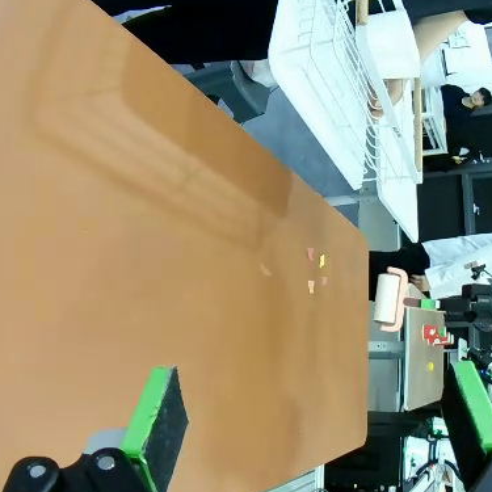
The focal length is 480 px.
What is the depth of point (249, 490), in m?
0.670
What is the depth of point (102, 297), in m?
0.450
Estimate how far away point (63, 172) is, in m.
0.412
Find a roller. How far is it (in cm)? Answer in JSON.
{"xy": [391, 290], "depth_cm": 97.6}
